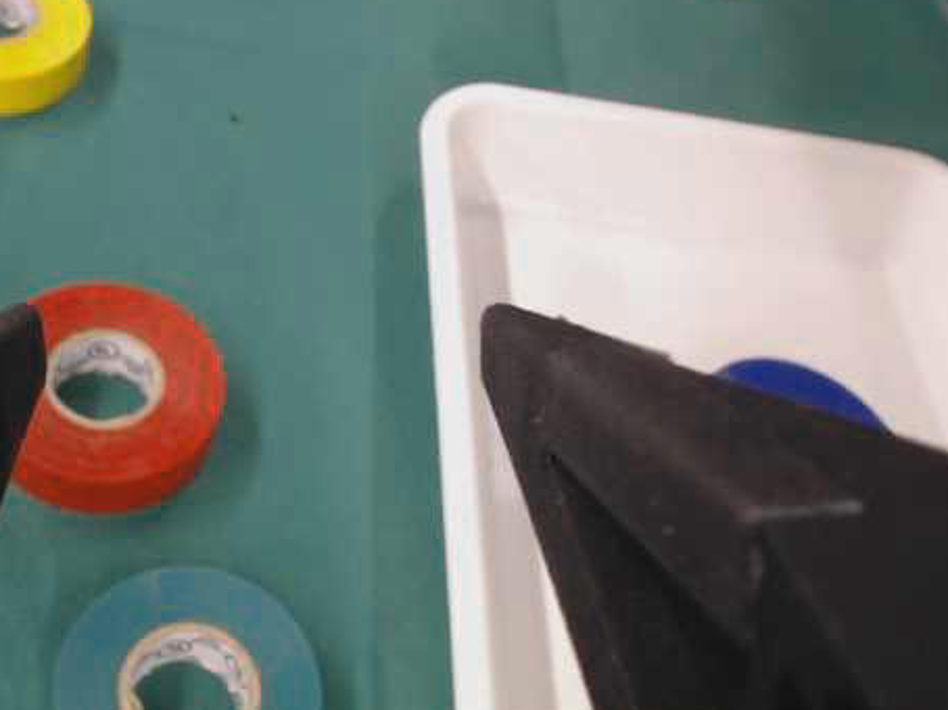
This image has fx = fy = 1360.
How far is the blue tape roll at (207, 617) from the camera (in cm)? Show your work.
Real span ≈ 6.5 cm
Edges: (60, 651), (309, 648)
Span in the image = √((309 - 60)² + (651 - 648)²) = 249 px
Distance from the camera = focal length · real span / span in the image = 1360 · 6.5 / 249 = 35.5 cm
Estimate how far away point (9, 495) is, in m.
0.384
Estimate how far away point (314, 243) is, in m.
0.465
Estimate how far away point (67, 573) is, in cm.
37.3
